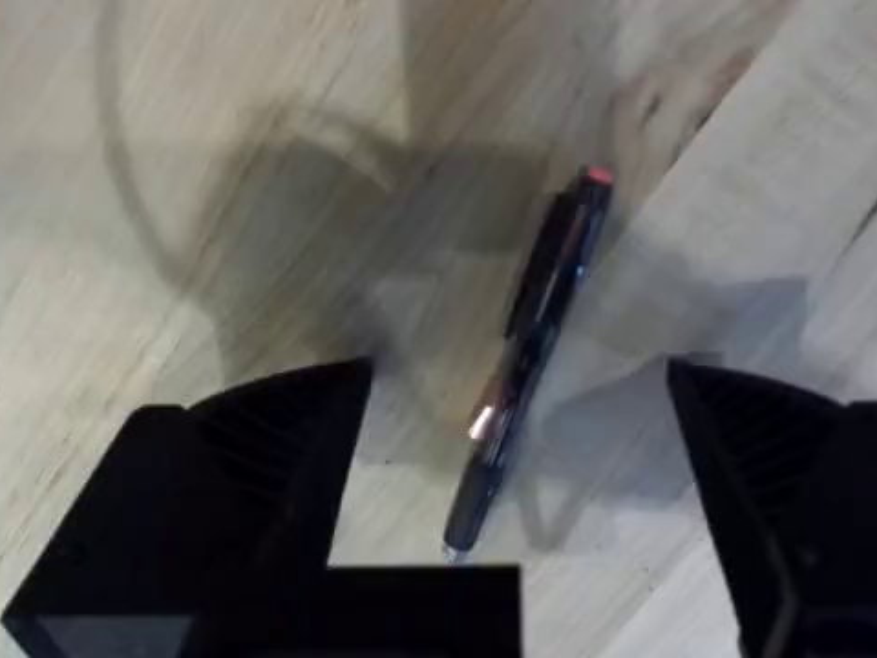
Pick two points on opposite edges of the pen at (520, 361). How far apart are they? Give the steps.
Actual size ≈ 13.2 cm
Edge pixels: (449, 552), (593, 169)
Size in pixels = √((593 - 449)² + (552 - 169)²) = 409 px
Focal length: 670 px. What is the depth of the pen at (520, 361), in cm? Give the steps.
Distance from the camera = focal length × actual size / size in pixels = 670 × 13.2 / 409 = 21.6 cm
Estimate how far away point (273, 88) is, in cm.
18.1
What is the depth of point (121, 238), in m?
0.192
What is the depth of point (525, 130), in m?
0.187
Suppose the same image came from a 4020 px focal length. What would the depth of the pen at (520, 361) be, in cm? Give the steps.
Distance from the camera = focal length × actual size / size in pixels = 4020 × 13.2 / 409 = 129.7 cm
